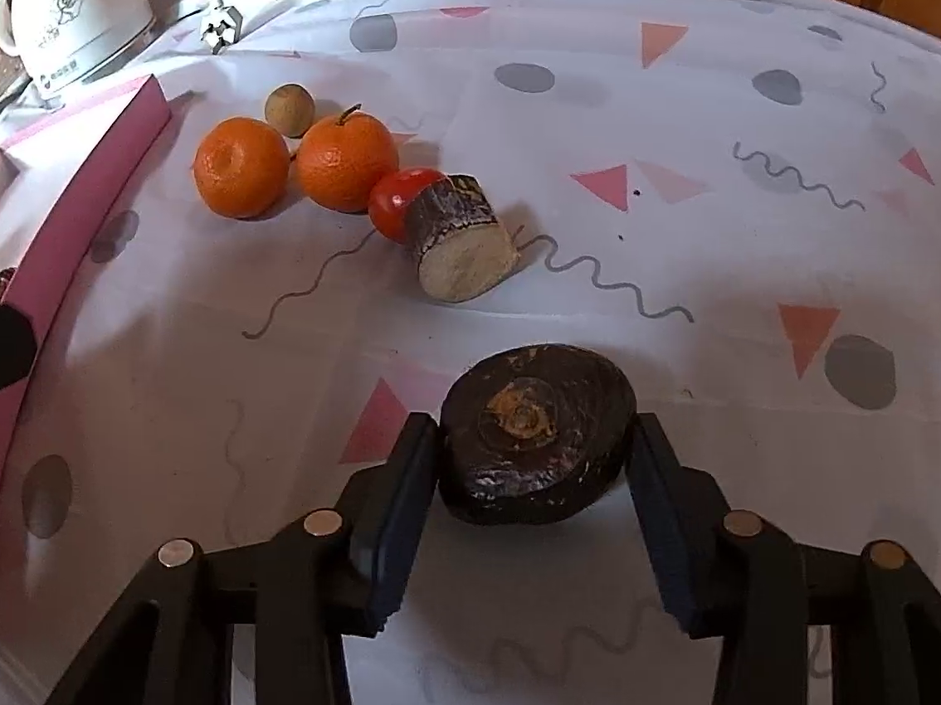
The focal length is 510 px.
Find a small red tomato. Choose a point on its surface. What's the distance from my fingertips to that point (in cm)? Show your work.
Where the fingertips would meet: pixel (535, 429), depth: about 12.9 cm
Small red tomato: pixel (397, 191), depth: about 16.6 cm
Ahead = object depth - fingertip depth = 16.6 - 12.9 = 3.7 cm
Right of the fingertips: about -4.6 cm
Down from the fingertips: about -6.9 cm
Total distance = sqrt(ahead^2 + right^2 + down^2) = sqrt(3.7^2 + (-4.6)^2 + (-6.9)^2) = 9.1 cm
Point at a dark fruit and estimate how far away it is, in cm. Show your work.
Location: (534, 422)
Edges: (446, 434), (626, 434)
Size in the image = 626 - 446 = 180 px
True size: about 4.0 cm
Depth = focal length * true size / size in the image = 510 * 4.0 / 180 = 11.3 cm
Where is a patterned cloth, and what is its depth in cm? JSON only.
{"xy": [866, 273], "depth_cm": 17.2}
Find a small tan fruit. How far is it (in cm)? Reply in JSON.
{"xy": [290, 108], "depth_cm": 20.9}
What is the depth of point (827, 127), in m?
0.232
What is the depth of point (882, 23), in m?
0.307
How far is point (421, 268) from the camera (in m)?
0.144
